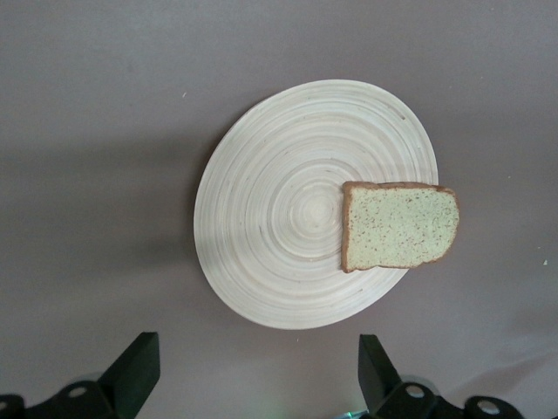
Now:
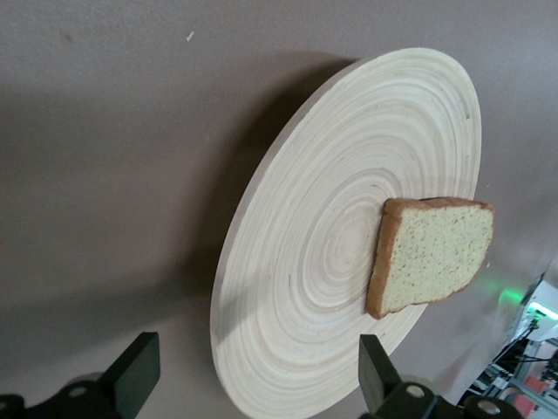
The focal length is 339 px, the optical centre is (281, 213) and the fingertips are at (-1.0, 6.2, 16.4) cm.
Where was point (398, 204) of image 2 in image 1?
[350, 185]
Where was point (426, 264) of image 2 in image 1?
[386, 234]
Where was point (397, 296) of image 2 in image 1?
[361, 256]
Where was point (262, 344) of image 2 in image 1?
[242, 268]
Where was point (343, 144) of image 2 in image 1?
[284, 143]
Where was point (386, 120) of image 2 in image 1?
[321, 125]
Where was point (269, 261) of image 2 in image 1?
[237, 214]
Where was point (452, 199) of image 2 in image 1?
[409, 183]
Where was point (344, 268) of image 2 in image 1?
[314, 230]
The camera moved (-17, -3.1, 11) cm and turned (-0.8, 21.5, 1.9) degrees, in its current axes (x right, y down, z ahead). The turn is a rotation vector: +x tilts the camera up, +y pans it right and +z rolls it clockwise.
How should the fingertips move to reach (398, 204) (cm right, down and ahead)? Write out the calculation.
Match in image 1: (350, 185)
Lens distortion: small
Corrected for the turn = (350, 185) rotated by (0.8, -21.5, -1.9) degrees = (220, 180)
Disparity in x = 220 - 398 = -178 px
Pixels from centre = 220 - 281 = -61 px
Depth = (focal length × move right - pixels from centre × move ahead) / disparity = (339 × (-17) - (-61) × 11) / (-178) = (-5763 - (-671)) / (-178) = -5092 / (-178) = 28.6 cm
Right of the camera = (x - centre x) × depth / focal length = (398 - 281) × 28.6 / 339 = 9.9 cm
Down from the camera = (y - centre y) × depth / focal length = (204 - 213) × 28.6 / 339 = -0.8 cm
From the fingertips = (right, down, depth) - fingertips = (9.9, -0.8, 28.6) - (-1.0, 6.2, 16.4) = (10.9, -7.0, 12.2) cm
Between the fingers? no
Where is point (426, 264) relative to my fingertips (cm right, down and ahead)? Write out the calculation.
Match in image 1: (386, 234)
Lens distortion: small
Corrected for the turn = (386, 234) rotated by (0.8, -21.5, -1.9) degrees = (256, 227)
Disparity in x = 256 - 426 = -170 px
Pixels from centre = 256 - 281 = -25 px
Depth = (focal length × move right - pixels from centre × move ahead) / disparity = (339 × (-17) - (-25) × 11) / (-170) = (-5763 - (-275)) / (-170) = -5488 / (-170) = 32.3 cm
Right of the camera = (x - centre x) × depth / focal length = (426 - 281) × 32.3 / 339 = 13.8 cm
Down from the camera = (y - centre y) × depth / focal length = (264 - 213) × 32.3 / 339 = 4.9 cm
From the fingertips = (right, down, depth) - fingertips = (13.8, 4.9, 32.3) - (-1.0, 6.2, 16.4) = (14.8, -1.3, 15.9) cm
Between the fingers? no
